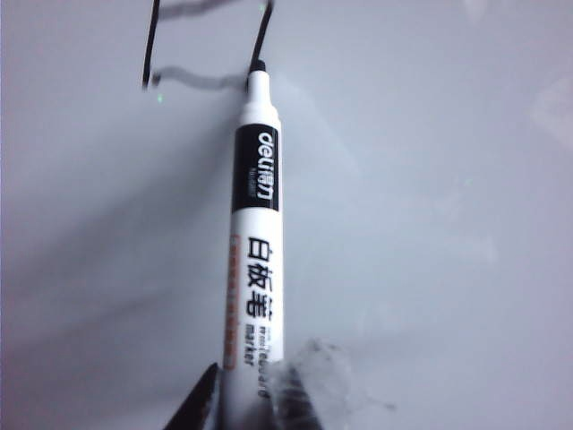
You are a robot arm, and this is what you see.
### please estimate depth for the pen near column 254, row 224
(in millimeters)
108

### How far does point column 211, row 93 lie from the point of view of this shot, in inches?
6.0

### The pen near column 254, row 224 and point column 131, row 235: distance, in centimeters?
9.9

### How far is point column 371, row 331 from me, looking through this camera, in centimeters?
18.2

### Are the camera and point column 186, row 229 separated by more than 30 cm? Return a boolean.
false

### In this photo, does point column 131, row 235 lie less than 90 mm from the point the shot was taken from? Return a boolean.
false

